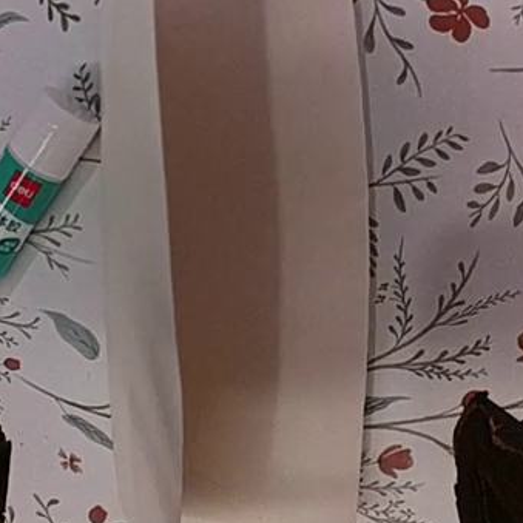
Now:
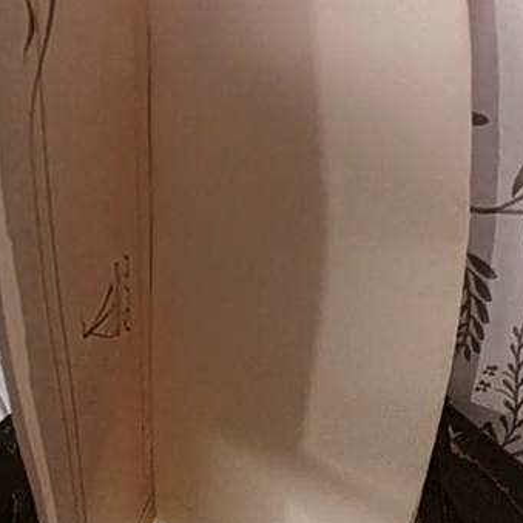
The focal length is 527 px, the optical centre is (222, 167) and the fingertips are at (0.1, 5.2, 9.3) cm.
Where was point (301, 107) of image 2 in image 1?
[259, 118]
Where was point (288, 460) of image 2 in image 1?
[272, 386]
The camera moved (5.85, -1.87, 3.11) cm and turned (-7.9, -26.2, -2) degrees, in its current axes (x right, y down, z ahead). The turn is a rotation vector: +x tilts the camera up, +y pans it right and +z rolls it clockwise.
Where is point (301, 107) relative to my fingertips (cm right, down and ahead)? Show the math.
Match in image 1: (259, 118)
Lens distortion: small
With the camera's turn undone = (259, 118) rotated by (7.9, 26.2, 2) degrees = (538, 34)
Shift in x = 538 - 301 = 237 px
Pixels from centre = 538 - 222 = 316 px
Depth = (focal length × move right - pixels from centre × move ahead) / shift = (527 × 5.85 - 316 × 3.11) / 237 = (3082.95 - 982.76) / 237 = 2100.19 / 237 = 8.9 cm
Right of the camera = (x - centre x) × depth / focal length = (301 - 222) × 8.9 / 527 = 1.3 cm
Down from the camera = (y - centre y) × depth / focal length = (107 - 167) × 8.9 / 527 = -1.0 cm
Offset = (right, down, depth) - fingertips = (1.3, -1.0, 8.9) - (0.1, 5.2, 9.3) = (1.2, -6.2, -0.4) cm
Between the fingers? no
